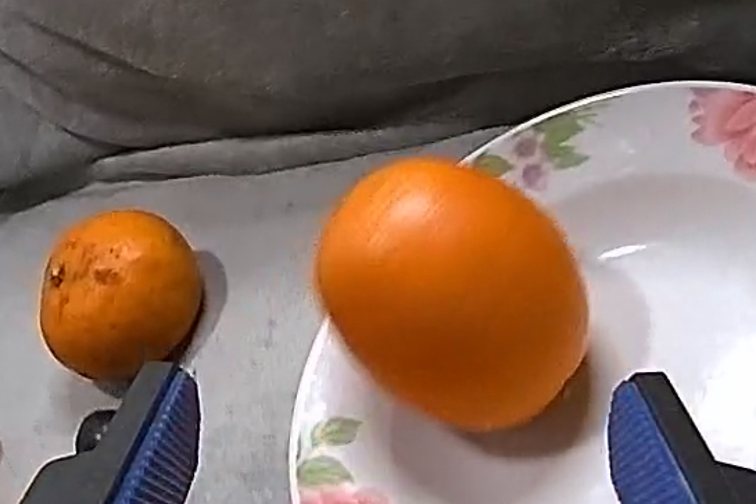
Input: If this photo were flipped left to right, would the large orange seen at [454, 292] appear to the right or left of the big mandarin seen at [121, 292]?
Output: left
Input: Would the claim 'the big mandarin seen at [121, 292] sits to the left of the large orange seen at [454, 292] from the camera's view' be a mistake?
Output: no
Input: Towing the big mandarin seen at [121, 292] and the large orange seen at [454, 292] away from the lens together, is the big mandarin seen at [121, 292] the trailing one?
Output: no
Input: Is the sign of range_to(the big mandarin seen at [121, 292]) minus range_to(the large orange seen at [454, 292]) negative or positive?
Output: positive
